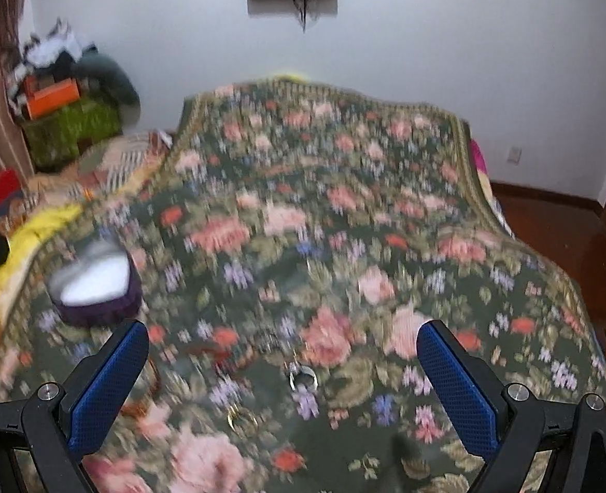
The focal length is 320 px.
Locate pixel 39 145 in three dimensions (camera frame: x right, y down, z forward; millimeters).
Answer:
(-1402, -531, 1217)

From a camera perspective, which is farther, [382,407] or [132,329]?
[382,407]

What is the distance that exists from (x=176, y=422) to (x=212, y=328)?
97 mm

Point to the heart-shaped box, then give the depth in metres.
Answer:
(96, 288), 0.261 metres

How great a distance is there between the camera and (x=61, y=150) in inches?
48.87

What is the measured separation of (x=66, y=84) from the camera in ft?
3.468

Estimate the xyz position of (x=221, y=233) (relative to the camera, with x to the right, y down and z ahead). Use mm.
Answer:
(-86, -14, 332)

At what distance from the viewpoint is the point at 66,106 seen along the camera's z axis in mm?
1117

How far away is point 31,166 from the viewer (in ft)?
4.178

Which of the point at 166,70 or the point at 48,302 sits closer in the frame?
the point at 48,302

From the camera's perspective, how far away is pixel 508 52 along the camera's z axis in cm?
111.2

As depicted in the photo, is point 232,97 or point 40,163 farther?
point 40,163

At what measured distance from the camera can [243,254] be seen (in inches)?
12.20

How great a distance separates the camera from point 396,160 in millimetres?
679

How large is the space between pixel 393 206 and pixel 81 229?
1.646 feet

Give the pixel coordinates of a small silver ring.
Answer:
(304, 379)

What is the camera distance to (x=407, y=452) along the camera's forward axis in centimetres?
15.0

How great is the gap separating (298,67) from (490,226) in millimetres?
1208

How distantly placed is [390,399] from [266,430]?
0.089 m

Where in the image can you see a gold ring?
[242,418]
